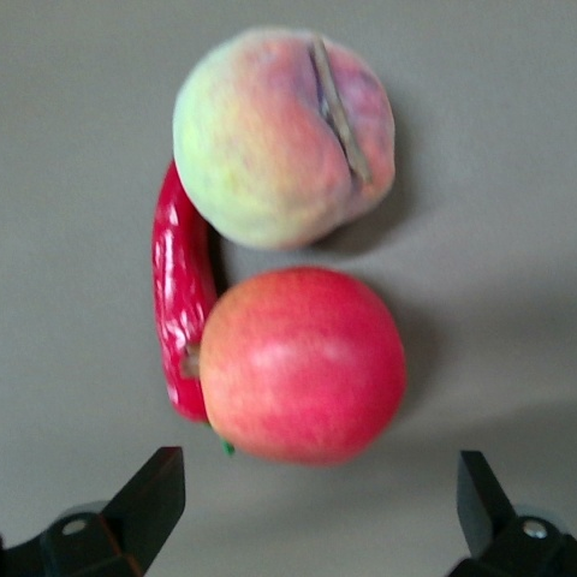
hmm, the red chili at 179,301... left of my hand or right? left
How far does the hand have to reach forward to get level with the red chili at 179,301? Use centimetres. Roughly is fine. 4 centimetres
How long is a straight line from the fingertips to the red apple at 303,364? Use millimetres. 42 millimetres
